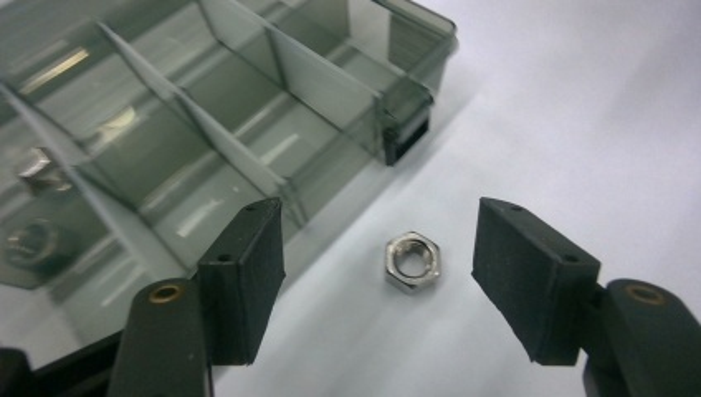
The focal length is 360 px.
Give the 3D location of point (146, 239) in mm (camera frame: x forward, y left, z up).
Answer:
(140, 80, -16)

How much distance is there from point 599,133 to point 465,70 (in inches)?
2.81

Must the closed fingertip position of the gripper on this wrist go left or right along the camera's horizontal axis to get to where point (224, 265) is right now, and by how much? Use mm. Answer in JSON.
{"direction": "left", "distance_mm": 33}

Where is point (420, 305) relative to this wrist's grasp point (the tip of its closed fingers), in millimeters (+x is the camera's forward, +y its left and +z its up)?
(27, -18, -34)

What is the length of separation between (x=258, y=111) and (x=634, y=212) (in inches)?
6.97

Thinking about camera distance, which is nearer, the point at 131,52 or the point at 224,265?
the point at 224,265

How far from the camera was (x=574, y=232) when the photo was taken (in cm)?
14.9

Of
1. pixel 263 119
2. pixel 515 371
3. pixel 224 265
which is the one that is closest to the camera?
pixel 224 265

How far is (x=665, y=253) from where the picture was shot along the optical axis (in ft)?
0.470

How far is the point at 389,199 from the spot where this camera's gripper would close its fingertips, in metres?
0.049

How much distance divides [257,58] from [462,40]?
115mm

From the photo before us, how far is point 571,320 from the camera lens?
6.7 cm

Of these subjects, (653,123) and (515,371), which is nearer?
(515,371)

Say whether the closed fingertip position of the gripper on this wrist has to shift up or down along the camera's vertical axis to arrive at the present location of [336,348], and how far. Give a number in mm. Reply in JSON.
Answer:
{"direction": "down", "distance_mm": 49}

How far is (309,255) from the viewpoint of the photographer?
5.98 inches

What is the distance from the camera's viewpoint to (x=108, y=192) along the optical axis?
0.142m

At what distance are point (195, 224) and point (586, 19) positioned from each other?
236 mm

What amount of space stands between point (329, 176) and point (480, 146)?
0.078 metres

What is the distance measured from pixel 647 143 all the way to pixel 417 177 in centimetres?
10.9

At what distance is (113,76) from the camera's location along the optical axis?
0.182 metres

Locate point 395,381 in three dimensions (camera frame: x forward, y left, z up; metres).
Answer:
(0.130, -0.017, -0.066)

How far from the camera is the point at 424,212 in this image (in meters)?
0.157

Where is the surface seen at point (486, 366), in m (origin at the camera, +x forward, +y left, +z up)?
(0.130, -0.050, -0.061)

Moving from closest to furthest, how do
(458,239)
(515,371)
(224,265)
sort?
(224,265) < (515,371) < (458,239)

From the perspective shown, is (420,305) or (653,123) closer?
(420,305)

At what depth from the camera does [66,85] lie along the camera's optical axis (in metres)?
0.169

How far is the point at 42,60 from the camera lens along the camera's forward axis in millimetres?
155
